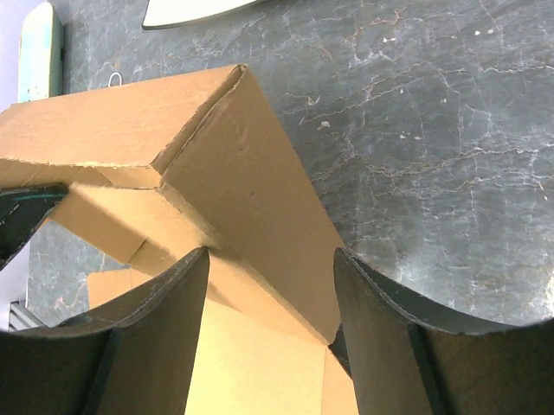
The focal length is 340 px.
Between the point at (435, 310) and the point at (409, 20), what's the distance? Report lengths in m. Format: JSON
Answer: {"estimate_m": 0.232}
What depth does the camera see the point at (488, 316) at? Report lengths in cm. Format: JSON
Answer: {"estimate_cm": 20.9}
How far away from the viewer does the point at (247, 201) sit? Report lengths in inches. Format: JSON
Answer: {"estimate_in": 5.3}
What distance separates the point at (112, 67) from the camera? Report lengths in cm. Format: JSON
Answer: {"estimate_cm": 47.5}
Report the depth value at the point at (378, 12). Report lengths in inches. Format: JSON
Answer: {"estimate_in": 10.0}
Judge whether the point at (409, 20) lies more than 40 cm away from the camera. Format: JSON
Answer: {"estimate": false}
